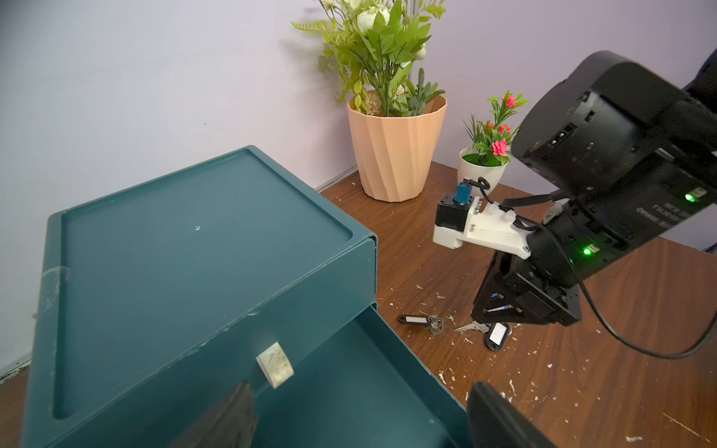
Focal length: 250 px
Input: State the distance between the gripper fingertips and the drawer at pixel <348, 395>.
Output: roughly 17 cm
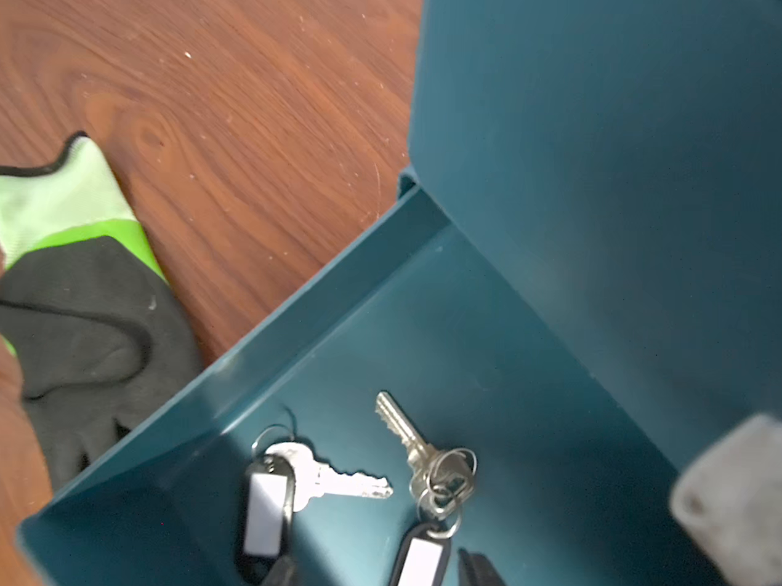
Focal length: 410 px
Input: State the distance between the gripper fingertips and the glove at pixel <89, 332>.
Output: roughly 24 cm
